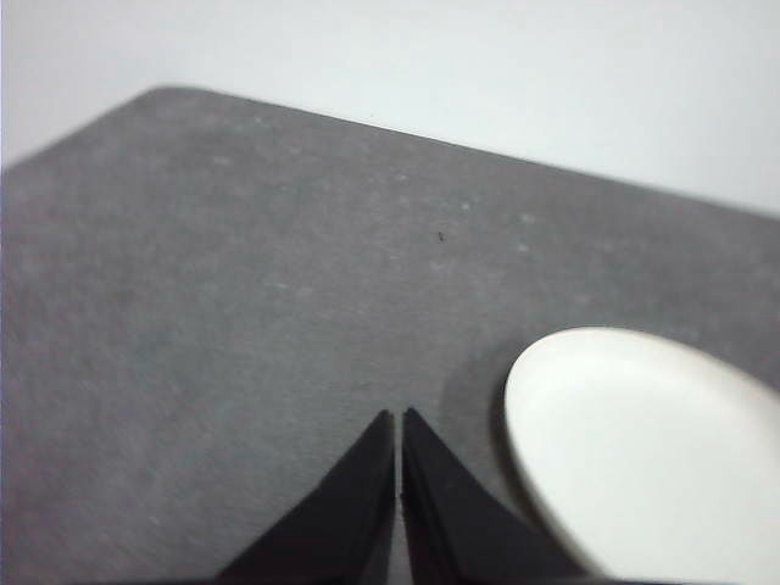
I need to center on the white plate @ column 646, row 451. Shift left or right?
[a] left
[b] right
b
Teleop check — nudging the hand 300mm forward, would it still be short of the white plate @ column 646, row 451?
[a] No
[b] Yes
a
